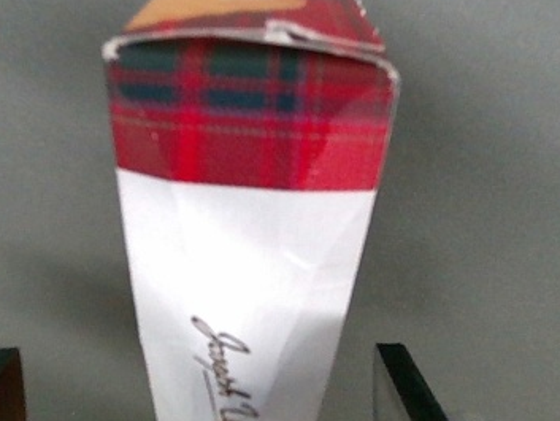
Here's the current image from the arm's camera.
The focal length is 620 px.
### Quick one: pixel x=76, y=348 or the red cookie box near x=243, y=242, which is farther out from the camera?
pixel x=76, y=348

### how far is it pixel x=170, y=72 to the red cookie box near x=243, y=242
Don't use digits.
one inch

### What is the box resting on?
A plain grey surface

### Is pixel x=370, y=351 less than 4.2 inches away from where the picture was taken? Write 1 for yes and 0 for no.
0

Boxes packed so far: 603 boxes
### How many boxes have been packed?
603 boxes

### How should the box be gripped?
Grip it gently by its two long sides so the thin cardboard isn't crushed.

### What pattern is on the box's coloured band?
It has a red and dark green-blue tartan plaid pattern.

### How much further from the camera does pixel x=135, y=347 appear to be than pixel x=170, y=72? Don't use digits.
six inches

